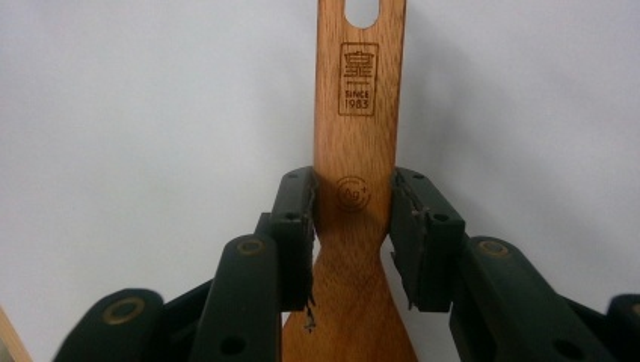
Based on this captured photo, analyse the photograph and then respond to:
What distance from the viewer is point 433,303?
3.10 inches

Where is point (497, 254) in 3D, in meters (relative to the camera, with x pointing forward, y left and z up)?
(0.069, -0.038, -0.016)

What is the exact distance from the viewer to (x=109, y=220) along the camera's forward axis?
6.50 inches

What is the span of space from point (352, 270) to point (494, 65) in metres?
0.117

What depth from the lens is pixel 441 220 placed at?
3.00 inches

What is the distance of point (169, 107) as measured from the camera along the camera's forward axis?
0.546 ft

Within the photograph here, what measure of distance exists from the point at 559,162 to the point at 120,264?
8.26 inches

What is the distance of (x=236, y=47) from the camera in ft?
0.542

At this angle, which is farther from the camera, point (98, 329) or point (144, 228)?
point (144, 228)

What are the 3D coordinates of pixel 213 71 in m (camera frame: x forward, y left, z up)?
(0.165, 0.054, 0.055)

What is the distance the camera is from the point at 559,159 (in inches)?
5.54

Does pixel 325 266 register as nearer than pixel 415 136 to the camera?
Yes

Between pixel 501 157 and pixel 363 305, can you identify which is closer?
pixel 363 305

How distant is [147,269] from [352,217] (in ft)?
0.389

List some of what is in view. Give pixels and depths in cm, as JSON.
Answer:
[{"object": "spatula", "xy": [356, 74], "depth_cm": 8.8}]

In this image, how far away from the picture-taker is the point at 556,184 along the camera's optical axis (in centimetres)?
14.0

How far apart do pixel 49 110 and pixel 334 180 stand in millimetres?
175

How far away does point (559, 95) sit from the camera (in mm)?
143
